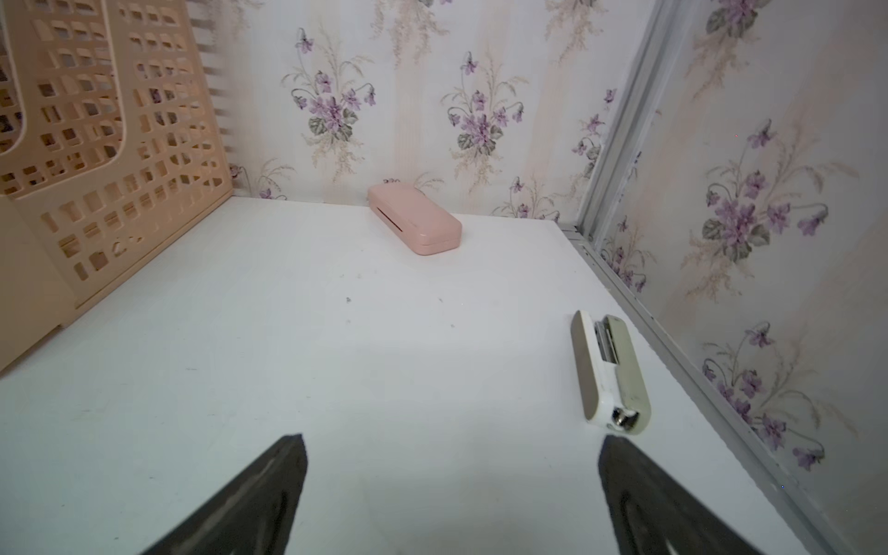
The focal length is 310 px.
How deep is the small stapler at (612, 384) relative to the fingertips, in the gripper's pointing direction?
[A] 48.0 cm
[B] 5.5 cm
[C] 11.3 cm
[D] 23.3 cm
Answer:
C
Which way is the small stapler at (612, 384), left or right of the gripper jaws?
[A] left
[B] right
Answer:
B
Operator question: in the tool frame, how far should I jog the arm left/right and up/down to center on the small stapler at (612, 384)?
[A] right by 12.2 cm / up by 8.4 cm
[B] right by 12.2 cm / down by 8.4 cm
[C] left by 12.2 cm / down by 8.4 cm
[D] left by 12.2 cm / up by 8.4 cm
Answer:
B
